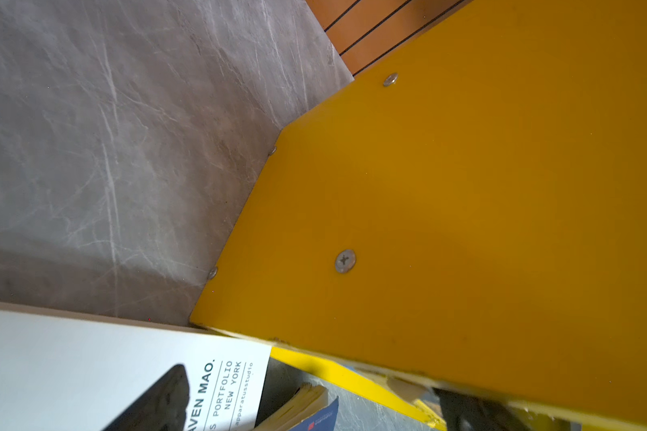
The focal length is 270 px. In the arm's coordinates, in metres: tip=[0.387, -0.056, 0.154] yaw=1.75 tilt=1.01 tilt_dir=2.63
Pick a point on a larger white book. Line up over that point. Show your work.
Larger white book: at (41, 374)
Spot straight below the gripper: (192, 346)
Error right in the image ≈ -0.064 m
Error up in the image ≈ -0.004 m
Image right, in the arm's axes = (cos(yaw), sin(yaw)) = (cos(1.75), sin(1.75)) = (-0.178, 0.984)
Image up, in the arm's axes = (-sin(yaw), cos(yaw)) = (-0.984, -0.178)
Move = error right · image right + error up · image up = -0.064 · (-0.178, 0.984) + (-0.004) · (-0.984, -0.178) = (0.015, -0.062) m
Goal = tip + move = (0.387, -0.056) + (0.015, -0.062) = (0.402, -0.118) m
Distance to move = √(0.015² + (-0.062)²) = 0.064 m
Lined up to begin with (within 0.02 m)? 0.064 ≥ 0.02, so no
